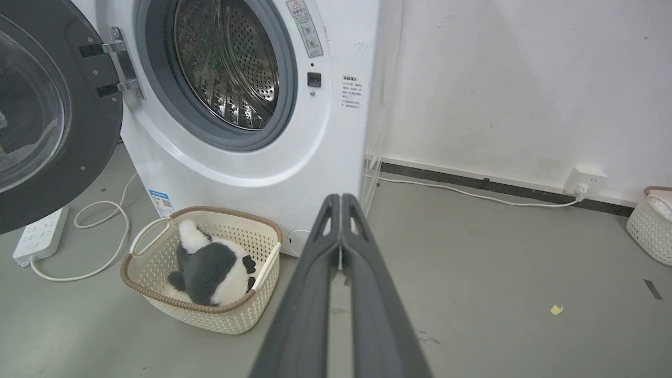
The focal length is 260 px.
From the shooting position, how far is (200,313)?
0.46 meters

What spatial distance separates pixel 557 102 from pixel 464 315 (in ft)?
2.27

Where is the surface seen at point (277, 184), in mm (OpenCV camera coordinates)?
(-120, -6, 547)

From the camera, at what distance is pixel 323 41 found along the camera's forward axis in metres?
0.38

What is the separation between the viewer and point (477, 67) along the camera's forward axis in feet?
2.55

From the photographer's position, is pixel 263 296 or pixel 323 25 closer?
pixel 323 25

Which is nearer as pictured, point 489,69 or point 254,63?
point 254,63

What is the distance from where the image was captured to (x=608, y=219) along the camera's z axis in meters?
0.86

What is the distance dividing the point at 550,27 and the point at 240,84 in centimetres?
82.4

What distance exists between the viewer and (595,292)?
0.64m

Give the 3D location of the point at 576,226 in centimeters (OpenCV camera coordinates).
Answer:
(81.3, 13.2, 83.5)

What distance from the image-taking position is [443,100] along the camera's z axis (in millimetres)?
855

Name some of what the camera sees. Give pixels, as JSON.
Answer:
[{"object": "white power strip", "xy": [39, 235]}]

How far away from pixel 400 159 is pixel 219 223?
2.276ft

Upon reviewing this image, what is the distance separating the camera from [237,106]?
56.1 centimetres

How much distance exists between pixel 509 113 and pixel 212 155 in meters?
0.89

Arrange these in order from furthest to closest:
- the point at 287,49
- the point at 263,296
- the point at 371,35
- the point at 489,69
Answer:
the point at 489,69
the point at 263,296
the point at 287,49
the point at 371,35

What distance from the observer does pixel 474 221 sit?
33.55 inches
